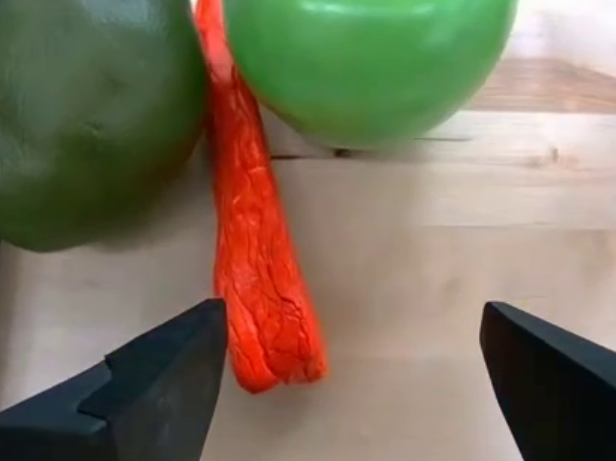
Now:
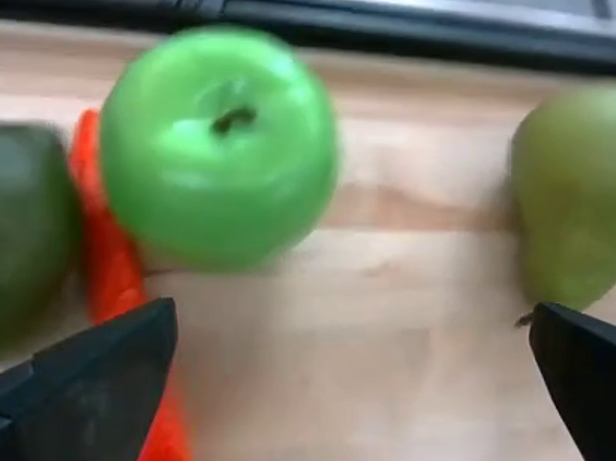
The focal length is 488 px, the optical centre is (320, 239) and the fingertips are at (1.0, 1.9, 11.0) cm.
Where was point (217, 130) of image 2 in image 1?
out of view
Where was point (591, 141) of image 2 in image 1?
out of view
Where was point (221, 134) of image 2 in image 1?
out of view
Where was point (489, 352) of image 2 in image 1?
out of view
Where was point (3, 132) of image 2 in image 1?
out of view
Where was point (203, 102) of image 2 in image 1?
out of view
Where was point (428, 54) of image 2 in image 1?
out of view
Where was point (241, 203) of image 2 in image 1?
[394, 36]
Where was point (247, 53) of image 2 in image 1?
out of view
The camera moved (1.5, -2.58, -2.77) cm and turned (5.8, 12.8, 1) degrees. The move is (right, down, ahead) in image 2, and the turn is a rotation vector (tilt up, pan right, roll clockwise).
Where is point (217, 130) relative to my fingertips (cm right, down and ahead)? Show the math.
In image 1: out of view, so can't triangulate
Depth ~ 15.1 cm
Right of the camera = (x - centre x) * depth / focal length = (217 - 320) * 15.1 / 488 = -3.2 cm
Down from the camera = (y - centre y) * depth / focal length = (130 - 239) * 15.1 / 488 = -3.4 cm
From the fingertips = (right, down, depth) - fingertips = (-3.2, -3.4, 15.1) - (1.0, 1.9, 11.0) = (-4.2, -5.3, 4.1) cm
Would the fingertips close on that exact spot? no
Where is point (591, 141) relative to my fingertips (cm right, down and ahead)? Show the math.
In image 1: out of view, so can't triangulate
Depth ~ 20.3 cm
Right of the camera = (x - centre x) * depth / focal length = (591 - 320) * 20.3 / 488 = 11.3 cm
Down from the camera = (y - centre y) * depth / focal length = (141 - 239) * 20.3 / 488 = -4.1 cm
From the fingertips = (right, down, depth) - fingertips = (11.3, -4.1, 20.3) - (1.0, 1.9, 11.0) = (10.3, -6.0, 9.3) cm
Would the fingertips close on that exact spot? no
